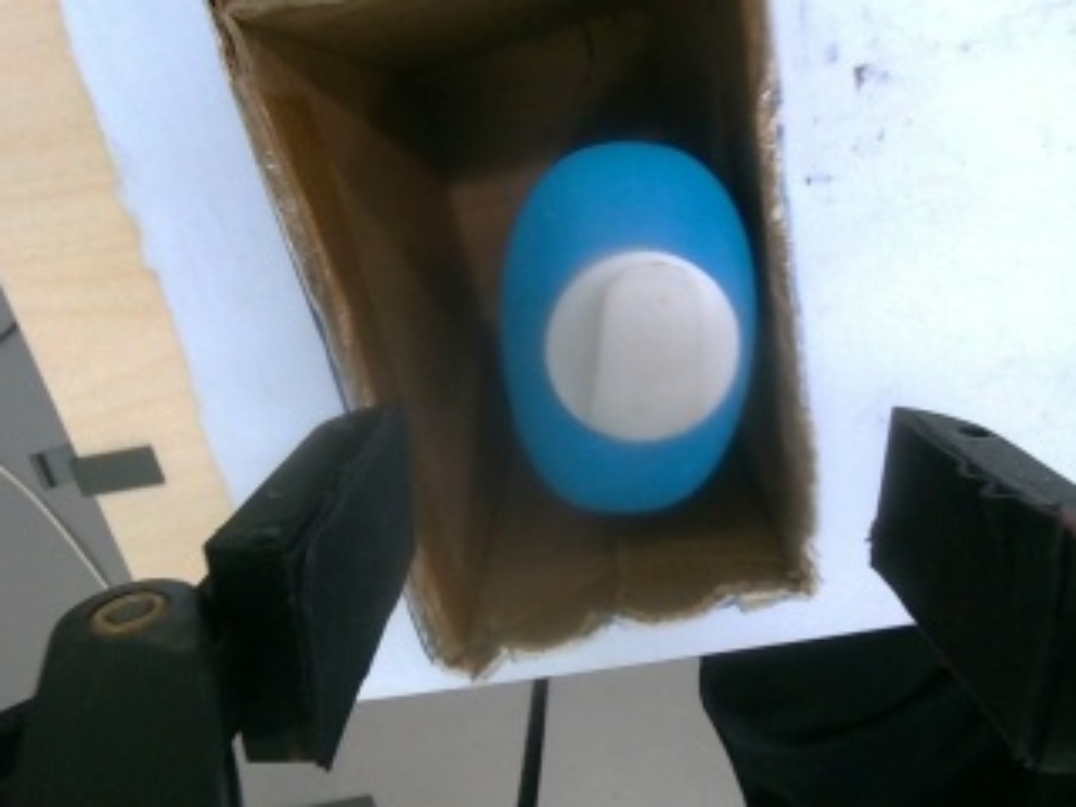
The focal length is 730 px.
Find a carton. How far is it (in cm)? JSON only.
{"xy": [590, 65], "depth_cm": 28.6}
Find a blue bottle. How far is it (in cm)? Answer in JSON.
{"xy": [627, 274], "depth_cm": 12.1}
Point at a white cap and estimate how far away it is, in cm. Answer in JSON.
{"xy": [643, 327], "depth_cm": 12.4}
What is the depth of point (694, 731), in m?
1.17
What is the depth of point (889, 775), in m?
0.46
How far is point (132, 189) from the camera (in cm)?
31.4
